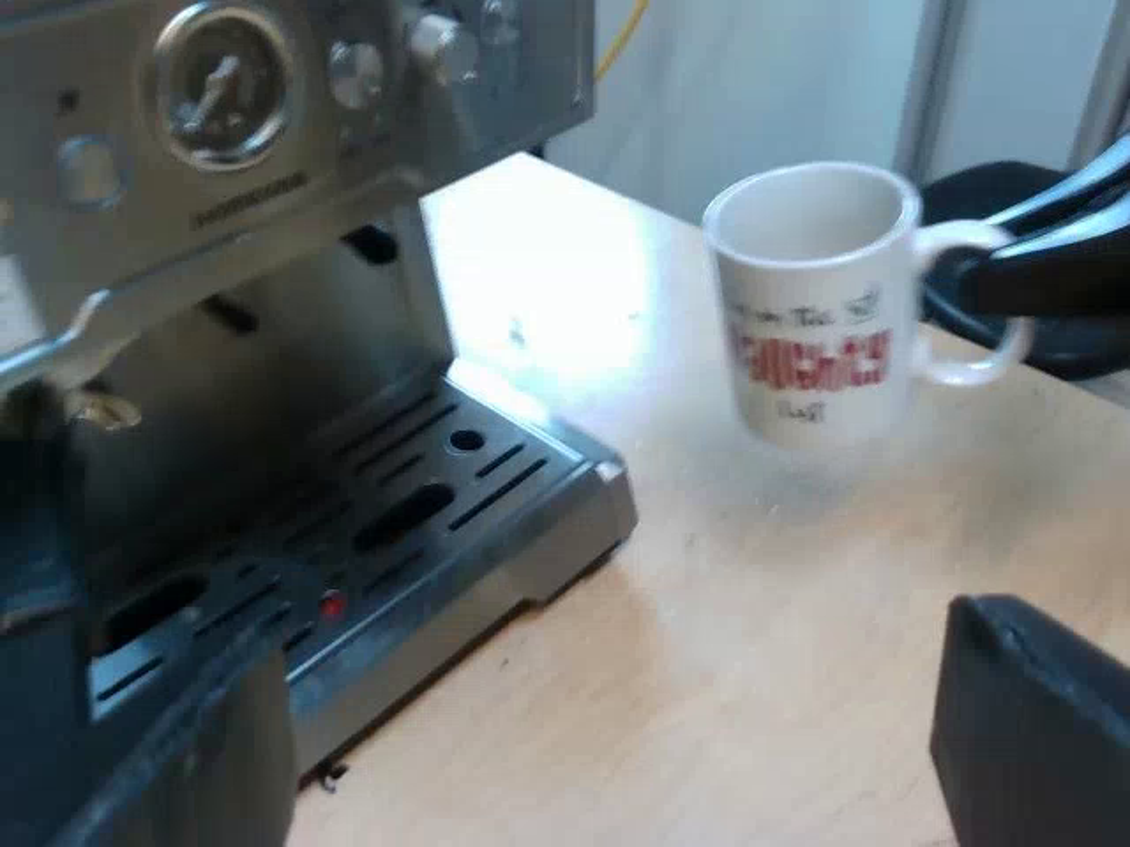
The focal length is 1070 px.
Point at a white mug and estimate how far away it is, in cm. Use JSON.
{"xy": [816, 300], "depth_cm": 39.8}
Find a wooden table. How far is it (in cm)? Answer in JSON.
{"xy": [742, 636], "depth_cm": 50.9}
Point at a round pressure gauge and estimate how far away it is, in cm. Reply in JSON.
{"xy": [221, 80], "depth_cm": 28.4}
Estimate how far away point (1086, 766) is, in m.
0.09
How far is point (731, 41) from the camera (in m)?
1.42
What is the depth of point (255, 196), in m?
0.31
